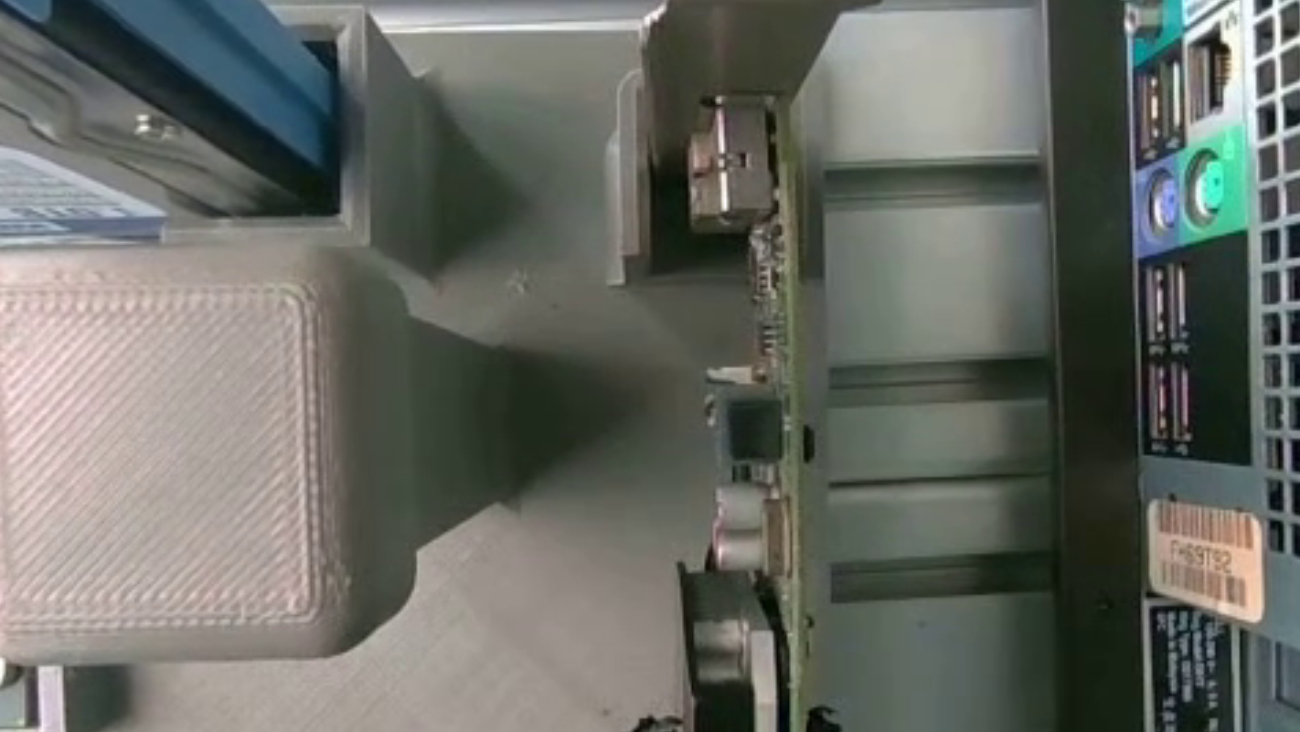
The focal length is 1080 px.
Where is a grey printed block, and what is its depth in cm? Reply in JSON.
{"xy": [160, 448], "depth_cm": 7.2}
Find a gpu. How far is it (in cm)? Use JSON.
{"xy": [766, 599], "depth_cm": 14.9}
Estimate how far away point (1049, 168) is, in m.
0.206
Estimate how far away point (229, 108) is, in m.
0.137
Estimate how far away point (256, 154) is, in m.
0.149
